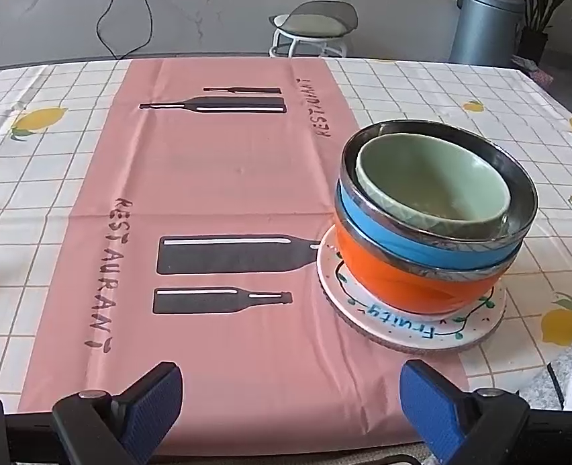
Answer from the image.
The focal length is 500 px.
So is the pink runner at column 221, row 179 further from the camera than 25 cm, would you say? True or false? True.
So is the spot at pixel column 288, row 314 further from the camera than 60 cm, would you say? True or false? False.
So is the spot at pixel column 491, row 1 further from the camera than 260 cm, would you say? True or false? False.
